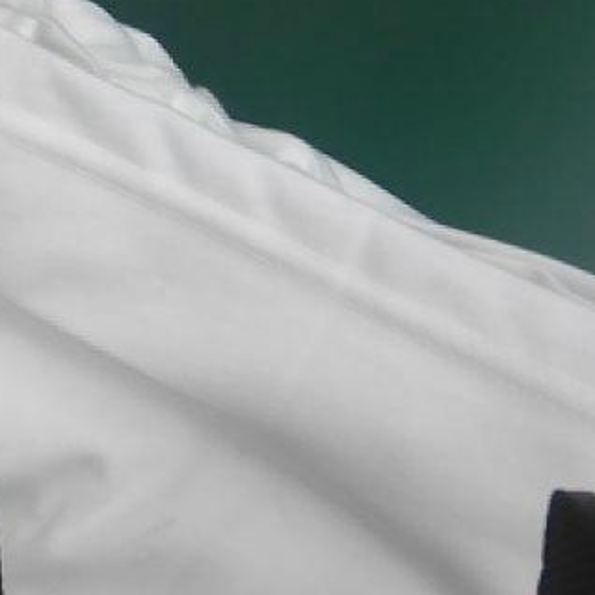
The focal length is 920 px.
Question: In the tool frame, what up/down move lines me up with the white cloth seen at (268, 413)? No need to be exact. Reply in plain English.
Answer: You'd move 4 cm down.

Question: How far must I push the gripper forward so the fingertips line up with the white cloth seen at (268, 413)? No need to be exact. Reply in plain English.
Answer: The white cloth is 12 cm ahead.

